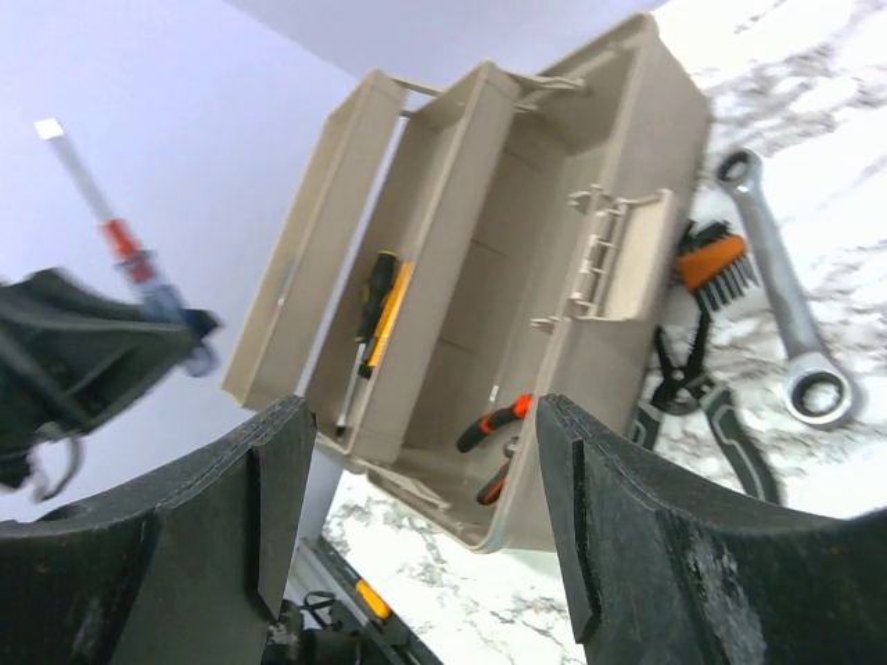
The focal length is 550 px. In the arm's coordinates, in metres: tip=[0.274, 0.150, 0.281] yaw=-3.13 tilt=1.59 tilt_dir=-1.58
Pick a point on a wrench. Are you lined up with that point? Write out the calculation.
Wrench: at (811, 367)
Going straight down, the gripper lands at: (862, 585)
Error right in the image ≈ 0.033 m (measured in the arm's xy plane; from this camera angle, the point appears left of the landing spot)
Error up in the image ≈ 0.112 m
Image right, in the arm's axes = (cos(yaw), sin(yaw)) = (cos(-3.13), sin(-3.13)) = (-1.000, -0.012)
Image up, in the arm's axes = (-sin(yaw), cos(yaw)) = (0.012, -1.000)
Move = error right × image right + error up × image up = 0.033 × (-1.000, -0.012) + 0.112 × (0.012, -1.000) = (-0.032, -0.112) m
New position = tip + move = (0.274, 0.150) + (-0.032, -0.112) = (0.242, 0.038) m
Distance to move = √((-0.032)² + (-0.112)²) = 0.116 m
Lined up (within 0.02 m)? 0.116 ≥ 0.02, so no
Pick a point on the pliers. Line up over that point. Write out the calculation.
Pliers: at (688, 388)
Going straight down, the gripper lands at: (862, 585)
Error right in the image ≈ -0.043 m
Error up in the image ≈ 0.144 m
Image right, in the arm's axes = (cos(yaw), sin(yaw)) = (cos(-3.13), sin(-3.13)) = (-1.000, -0.012)
Image up, in the arm's axes = (-sin(yaw), cos(yaw)) = (0.012, -1.000)
Move = error right × image right + error up × image up = -0.043 × (-1.000, -0.012) + 0.144 × (0.012, -1.000) = (0.045, -0.143) m
New position = tip + move = (0.274, 0.150) + (0.045, -0.143) = (0.319, 0.007) m
Distance to move = √(0.045² + (-0.143)²) = 0.150 m
Lined up already (within 0.02 m)? 0.150 ≥ 0.02, so no
